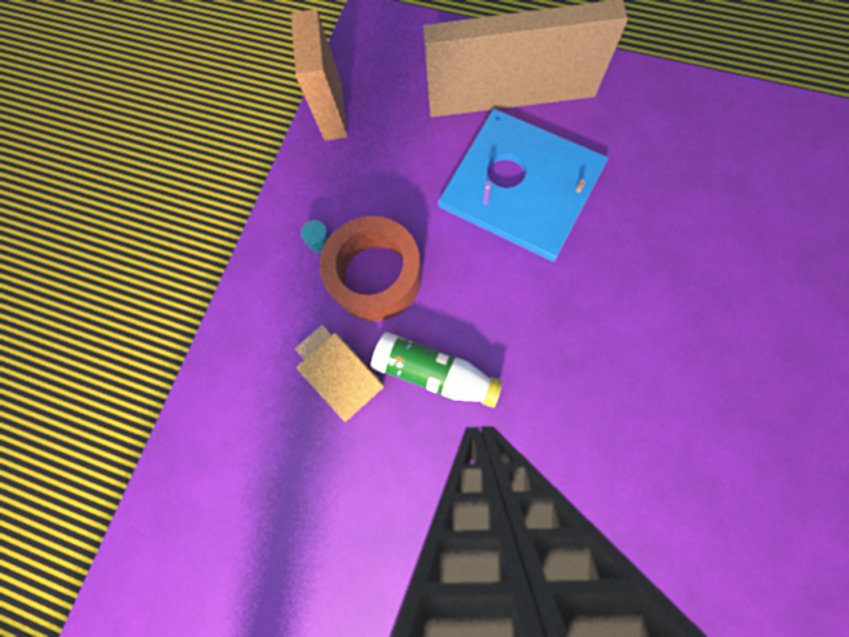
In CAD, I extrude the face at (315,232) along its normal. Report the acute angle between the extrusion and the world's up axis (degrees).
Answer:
0°
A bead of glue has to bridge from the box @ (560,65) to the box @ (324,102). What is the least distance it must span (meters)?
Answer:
0.11 m
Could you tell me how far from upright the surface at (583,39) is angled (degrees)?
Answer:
0°
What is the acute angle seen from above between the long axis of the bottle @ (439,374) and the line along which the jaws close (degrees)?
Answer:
22°
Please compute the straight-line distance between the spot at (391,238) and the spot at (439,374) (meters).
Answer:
0.16 m
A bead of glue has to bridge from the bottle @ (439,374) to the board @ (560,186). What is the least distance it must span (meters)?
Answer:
0.16 m
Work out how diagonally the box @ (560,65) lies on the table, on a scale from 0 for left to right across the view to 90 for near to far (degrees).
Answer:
5°
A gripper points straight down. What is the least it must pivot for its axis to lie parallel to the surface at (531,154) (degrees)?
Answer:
90°
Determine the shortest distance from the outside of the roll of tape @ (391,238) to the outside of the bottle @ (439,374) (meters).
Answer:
0.02 m
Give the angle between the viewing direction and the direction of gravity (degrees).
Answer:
14°
